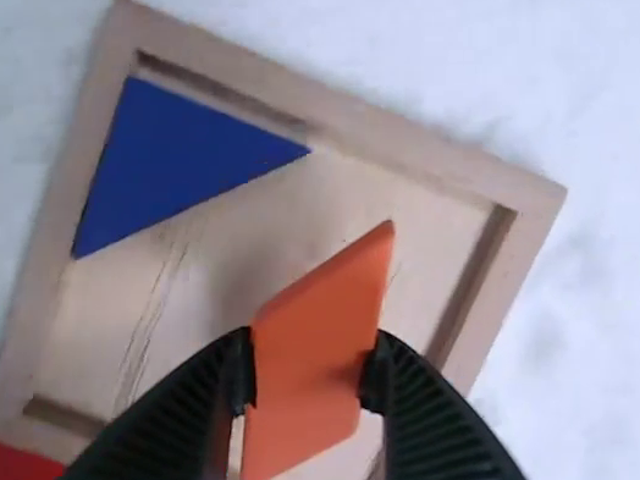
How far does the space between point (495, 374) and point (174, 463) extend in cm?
10.2

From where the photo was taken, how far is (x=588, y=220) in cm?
14.6

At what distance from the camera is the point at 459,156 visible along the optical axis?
0.459 ft

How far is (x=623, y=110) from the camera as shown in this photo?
0.141m

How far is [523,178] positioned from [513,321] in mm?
40

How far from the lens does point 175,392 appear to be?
99mm

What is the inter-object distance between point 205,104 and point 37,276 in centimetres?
6.3

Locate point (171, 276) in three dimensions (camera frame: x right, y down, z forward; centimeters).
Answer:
(-4.0, 1.0, 14.8)

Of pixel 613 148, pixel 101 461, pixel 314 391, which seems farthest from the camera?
pixel 613 148

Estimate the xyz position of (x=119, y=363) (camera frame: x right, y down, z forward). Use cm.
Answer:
(-5.6, 3.5, 15.4)

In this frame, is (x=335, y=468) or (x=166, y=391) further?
(x=335, y=468)

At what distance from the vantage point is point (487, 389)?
0.156 m

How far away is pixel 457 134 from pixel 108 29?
8.9 cm

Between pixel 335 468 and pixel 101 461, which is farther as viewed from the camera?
pixel 335 468

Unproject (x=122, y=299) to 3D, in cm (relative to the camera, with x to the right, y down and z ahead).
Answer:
(-5.3, 1.6, 14.9)

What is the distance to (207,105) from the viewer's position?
138mm

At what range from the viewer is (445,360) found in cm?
15.2

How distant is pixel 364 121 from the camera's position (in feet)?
0.453

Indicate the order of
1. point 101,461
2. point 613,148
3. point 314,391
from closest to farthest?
1. point 101,461
2. point 314,391
3. point 613,148

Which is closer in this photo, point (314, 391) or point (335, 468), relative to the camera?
point (314, 391)

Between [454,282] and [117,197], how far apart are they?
91 mm

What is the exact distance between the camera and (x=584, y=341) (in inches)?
6.02

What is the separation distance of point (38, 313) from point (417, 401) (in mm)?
104
